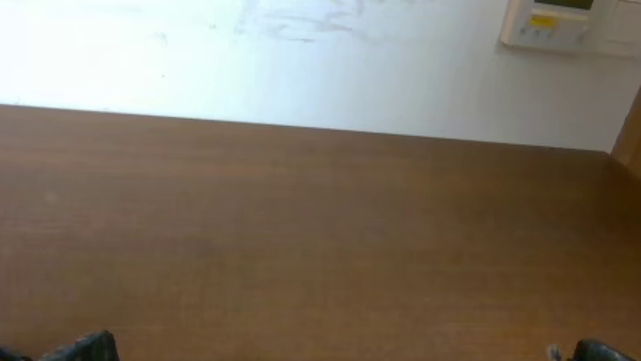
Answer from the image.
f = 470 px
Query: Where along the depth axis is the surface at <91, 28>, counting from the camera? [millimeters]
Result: It's roughly 558mm from the lens.
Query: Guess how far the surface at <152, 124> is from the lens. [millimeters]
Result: About 586mm from the camera.
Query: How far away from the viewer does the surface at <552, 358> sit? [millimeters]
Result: Maybe 317mm.
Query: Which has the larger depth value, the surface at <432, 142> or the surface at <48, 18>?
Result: It's the surface at <432, 142>.
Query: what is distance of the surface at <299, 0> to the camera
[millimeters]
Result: About 565mm.
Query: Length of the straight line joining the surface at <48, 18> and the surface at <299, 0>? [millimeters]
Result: Roughly 285mm in a straight line.
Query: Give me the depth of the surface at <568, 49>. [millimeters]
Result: 619mm, roughly.
